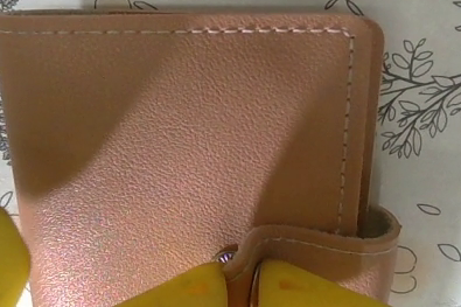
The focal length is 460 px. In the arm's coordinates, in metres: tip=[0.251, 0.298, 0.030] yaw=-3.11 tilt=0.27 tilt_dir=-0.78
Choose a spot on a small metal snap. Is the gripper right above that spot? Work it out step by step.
Small metal snap: pixel (226, 255)
Spot straight below the gripper: (255, 239)
Offset right in the picture ~ -0.004 m
Offset up in the picture ~ 0.006 m (measured in the arm's xy plane; from this camera angle, the point appears below the landing spot)
Picture right, in the arm's axes = (cos(yaw), sin(yaw)) = (cos(-3.11), sin(-3.11)) = (-1.000, -0.032)
Picture up, in the arm's axes = (-sin(yaw), cos(yaw)) = (0.032, -1.000)
Move = offset right * picture right + offset up * picture up = -0.004 * (-1.000, -0.032) + 0.006 * (0.032, -1.000) = (0.004, -0.006) m
New position = tip + move = (0.251, 0.298) + (0.004, -0.006) = (0.255, 0.292) m
Length of the move = sqrt(0.004**2 + (-0.006)**2) = 0.007 m
Lined up (within 0.02 m)? 0.007 < 0.02, so yes
